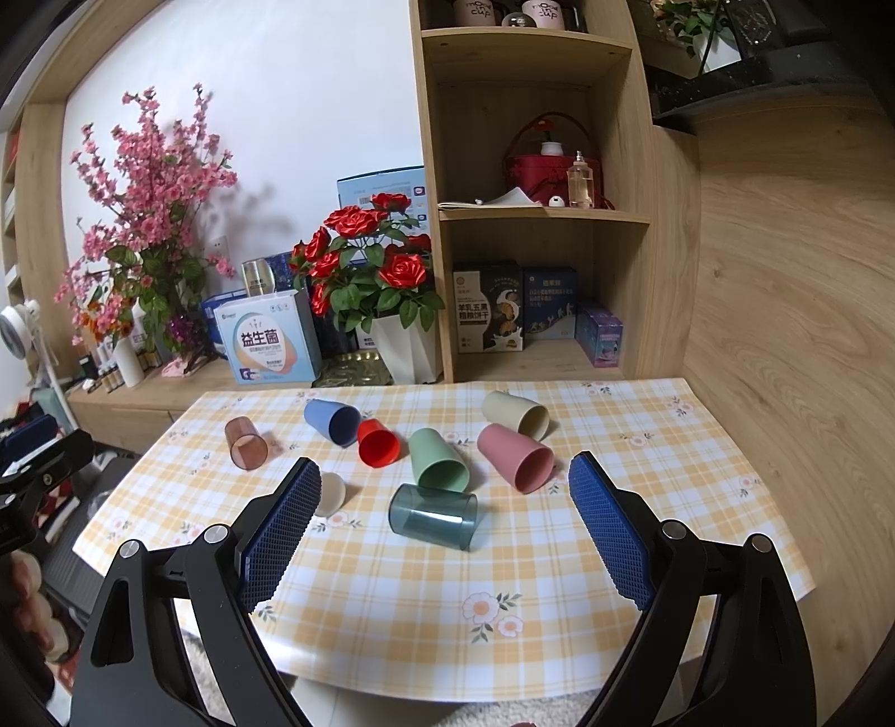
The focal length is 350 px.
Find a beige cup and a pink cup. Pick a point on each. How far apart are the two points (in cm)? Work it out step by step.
Beige cup: at (520, 415), depth ≈ 50.7 cm
Pink cup: at (517, 465), depth ≈ 41.6 cm
Offset in the image plane ≈ 5.7 cm
Depth offset = 50.7 - 41.6 = 9.1 cm
Distance = √(offset in the image plane² + depth offset²) = √(5.7² + 9.1²) = 10.7 cm
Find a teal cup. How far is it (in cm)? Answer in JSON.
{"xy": [433, 516], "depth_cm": 35.9}
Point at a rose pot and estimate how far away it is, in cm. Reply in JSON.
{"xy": [411, 354], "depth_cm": 72.6}
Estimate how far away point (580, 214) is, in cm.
54.5
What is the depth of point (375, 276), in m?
0.608
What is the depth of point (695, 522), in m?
0.340
